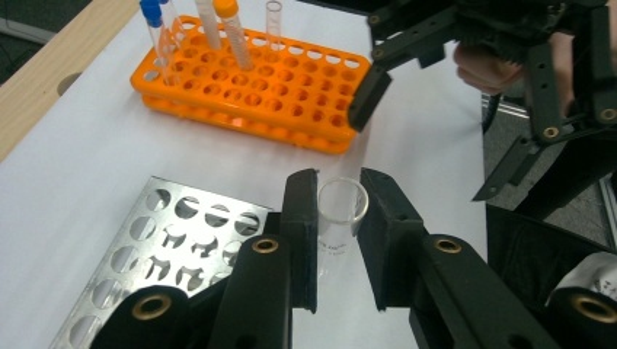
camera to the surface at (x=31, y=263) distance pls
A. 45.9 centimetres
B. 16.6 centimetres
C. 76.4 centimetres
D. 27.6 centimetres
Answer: D.
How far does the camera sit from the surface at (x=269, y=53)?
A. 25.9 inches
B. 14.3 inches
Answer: B.
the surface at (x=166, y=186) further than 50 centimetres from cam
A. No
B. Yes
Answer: A.
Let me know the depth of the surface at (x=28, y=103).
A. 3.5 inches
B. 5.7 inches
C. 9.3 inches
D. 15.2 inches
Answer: D.
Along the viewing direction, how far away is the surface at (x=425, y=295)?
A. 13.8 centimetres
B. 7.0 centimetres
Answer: B.
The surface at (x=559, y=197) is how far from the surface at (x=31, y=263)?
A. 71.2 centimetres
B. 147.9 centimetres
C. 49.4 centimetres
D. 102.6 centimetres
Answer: A.
